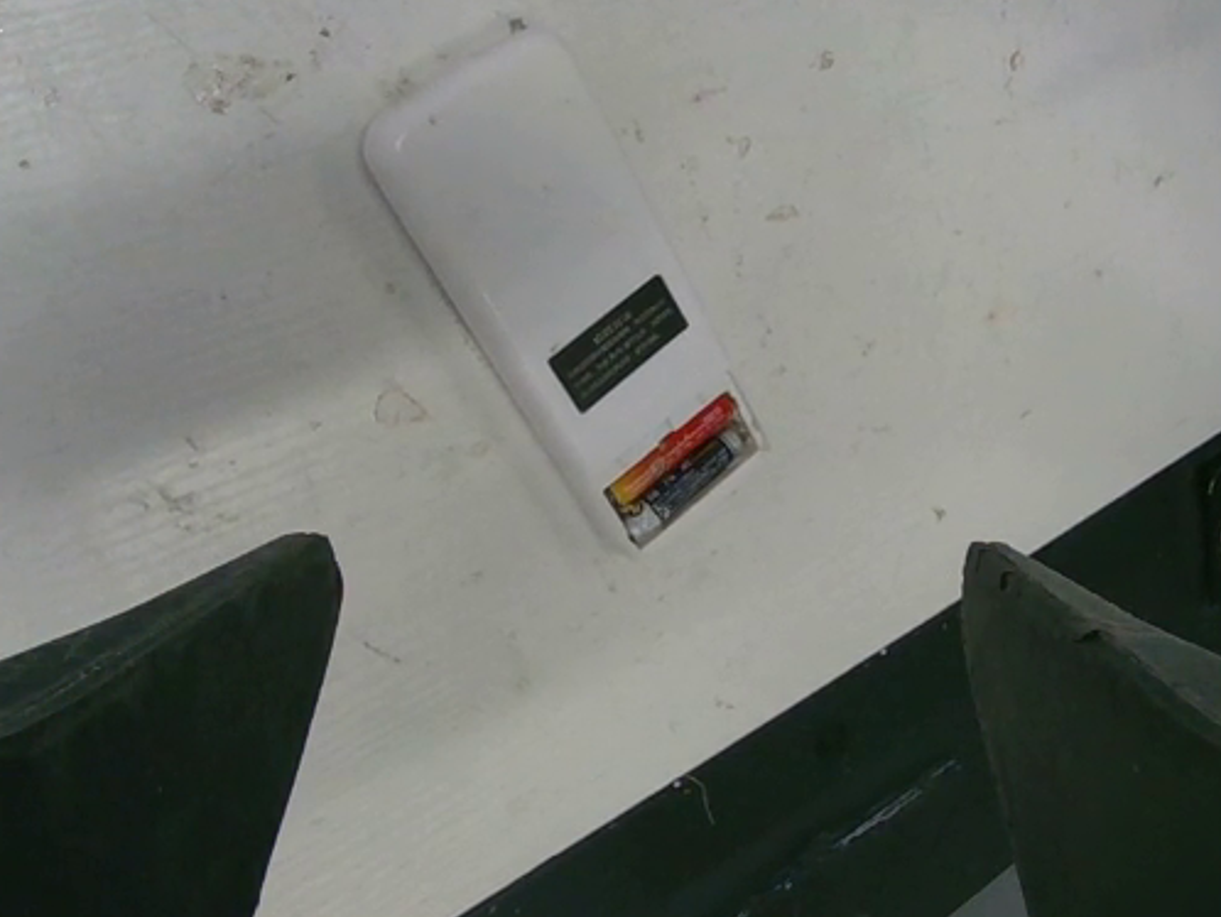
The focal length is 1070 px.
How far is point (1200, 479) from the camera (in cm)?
45.1
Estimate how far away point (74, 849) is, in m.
0.086
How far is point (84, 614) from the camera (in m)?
0.231
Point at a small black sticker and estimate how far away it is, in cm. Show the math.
Position in the image: (614, 349)
Edges: (564, 387), (675, 301)
Span in the image = √((675 − 564)² + (387 − 301)²) = 140 px
Real span ≈ 3.6 cm
Depth = focal length × real span / span in the image = 1070 × 3.6 / 140 = 27.5 cm
